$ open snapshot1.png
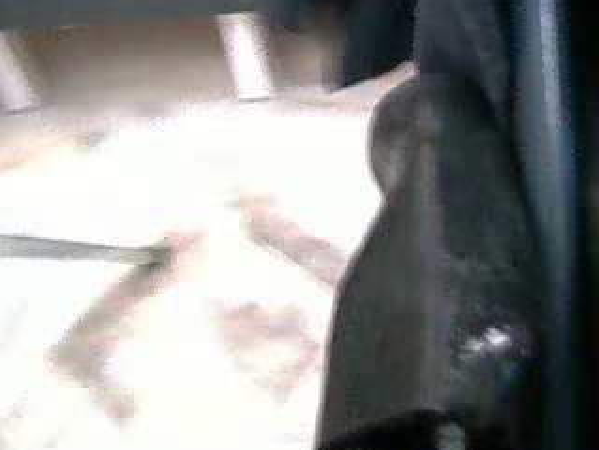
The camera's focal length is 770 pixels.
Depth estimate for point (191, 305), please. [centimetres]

96.3cm

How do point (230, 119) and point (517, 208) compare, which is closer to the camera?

Point (517, 208)

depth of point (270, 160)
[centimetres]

111.2cm

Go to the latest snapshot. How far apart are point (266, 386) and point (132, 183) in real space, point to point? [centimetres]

41.5cm

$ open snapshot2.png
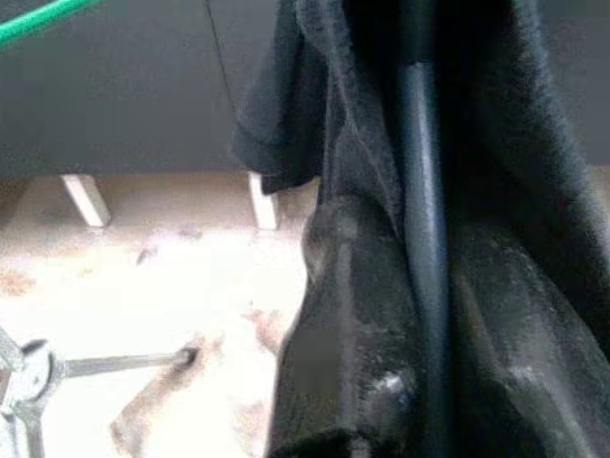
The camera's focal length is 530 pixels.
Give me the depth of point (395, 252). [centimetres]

7.0cm

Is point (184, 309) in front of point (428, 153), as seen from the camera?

No

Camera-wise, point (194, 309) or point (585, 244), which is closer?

Point (585, 244)

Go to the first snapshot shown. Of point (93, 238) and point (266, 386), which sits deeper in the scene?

Point (93, 238)

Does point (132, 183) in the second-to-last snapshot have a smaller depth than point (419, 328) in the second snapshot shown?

No

